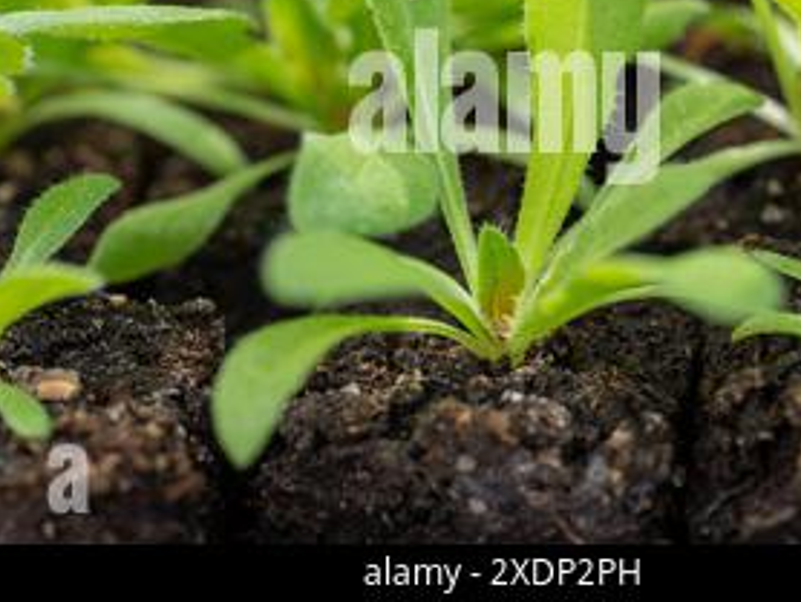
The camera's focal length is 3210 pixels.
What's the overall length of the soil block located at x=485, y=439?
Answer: 0.040 m
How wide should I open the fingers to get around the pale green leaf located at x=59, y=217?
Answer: 0.005 m
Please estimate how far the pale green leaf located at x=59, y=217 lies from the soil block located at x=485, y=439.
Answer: 0.048 m
